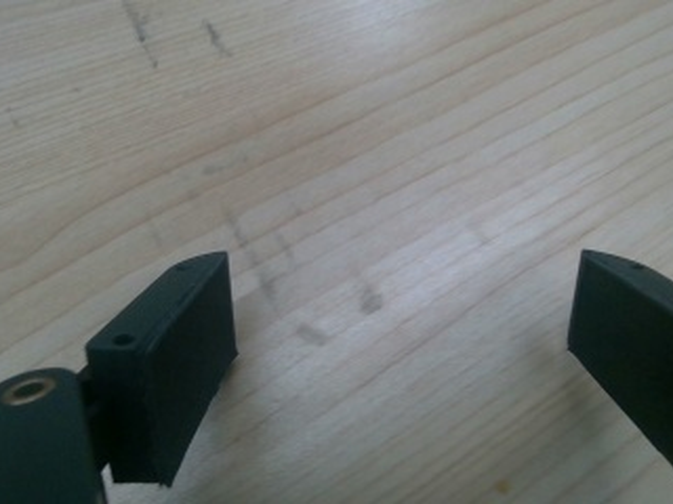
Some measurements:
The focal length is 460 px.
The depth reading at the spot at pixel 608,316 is 8.2cm.
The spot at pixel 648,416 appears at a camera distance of 7.3cm.
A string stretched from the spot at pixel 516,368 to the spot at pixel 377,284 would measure 4.1cm.
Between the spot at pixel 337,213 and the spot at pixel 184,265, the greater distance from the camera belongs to the spot at pixel 337,213.
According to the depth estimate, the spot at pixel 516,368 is 11.4cm from the camera.
